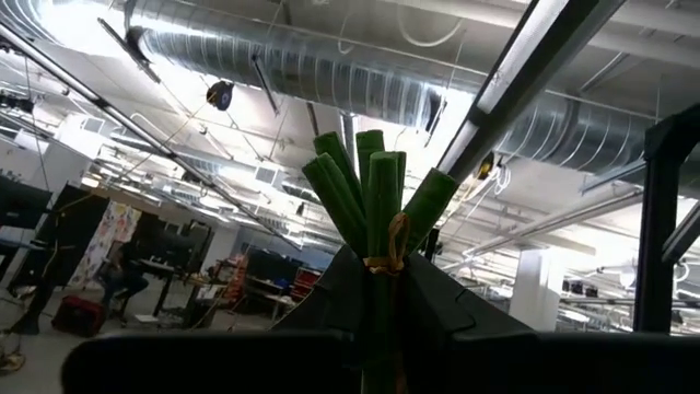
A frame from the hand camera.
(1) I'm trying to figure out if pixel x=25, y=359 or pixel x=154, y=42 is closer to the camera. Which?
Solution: Pixel x=154, y=42.
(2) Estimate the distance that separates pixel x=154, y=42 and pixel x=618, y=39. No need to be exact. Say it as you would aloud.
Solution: Two hundred seventy-eight centimetres.
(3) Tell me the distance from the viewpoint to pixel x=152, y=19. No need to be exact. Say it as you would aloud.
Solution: Two hundred twenty-nine centimetres.
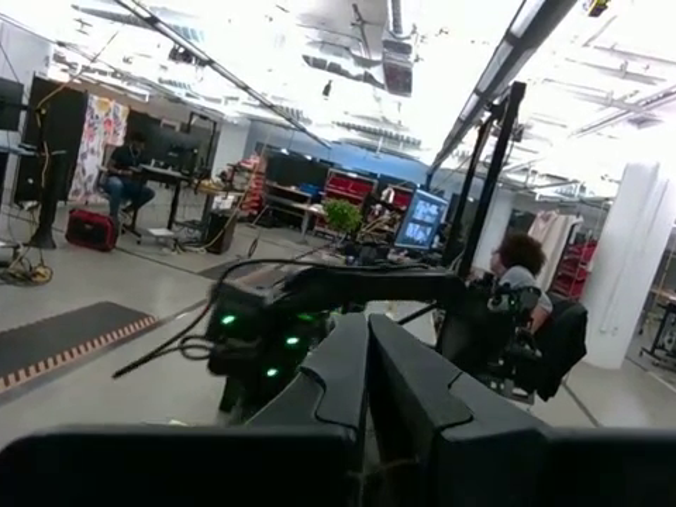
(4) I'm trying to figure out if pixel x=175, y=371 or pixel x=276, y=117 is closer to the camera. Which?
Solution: Pixel x=175, y=371.
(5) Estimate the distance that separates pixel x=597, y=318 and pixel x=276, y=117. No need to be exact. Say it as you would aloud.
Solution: Four hundred forty centimetres.
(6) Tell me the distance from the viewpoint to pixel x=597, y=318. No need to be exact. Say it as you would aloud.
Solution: Five hundred fourteen centimetres.
